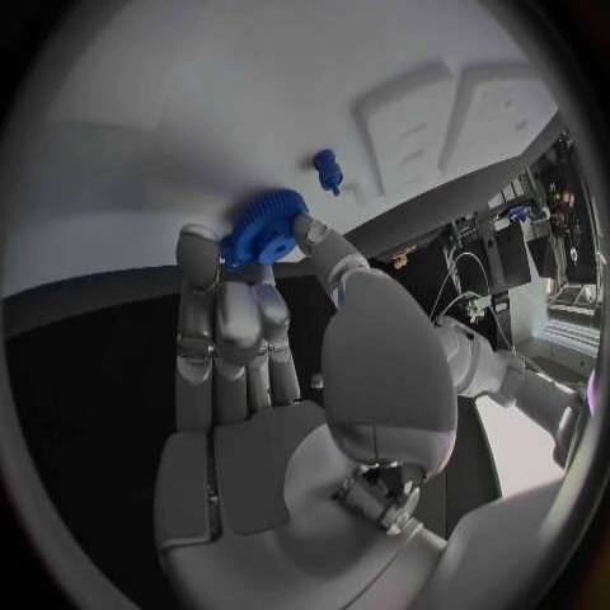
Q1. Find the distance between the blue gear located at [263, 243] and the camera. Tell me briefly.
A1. 4.4 in, roughly.

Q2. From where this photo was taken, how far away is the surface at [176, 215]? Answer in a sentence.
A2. It's 3.1 in away.

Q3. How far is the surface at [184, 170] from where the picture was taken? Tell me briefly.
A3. Maybe 2.3 in.

